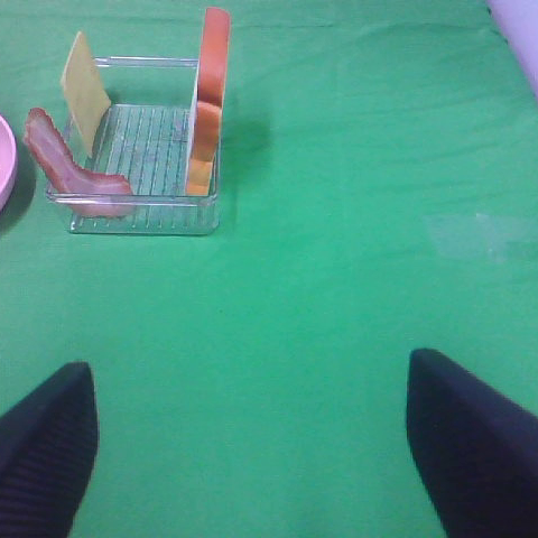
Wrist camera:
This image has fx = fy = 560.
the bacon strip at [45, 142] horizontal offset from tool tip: Left by 0.143 m
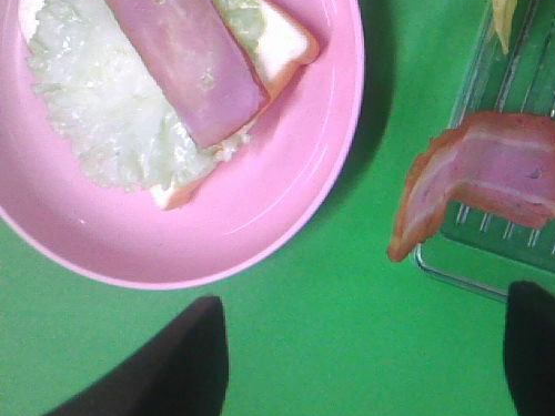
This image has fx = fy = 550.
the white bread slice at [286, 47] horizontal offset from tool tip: Left by 0.028 m
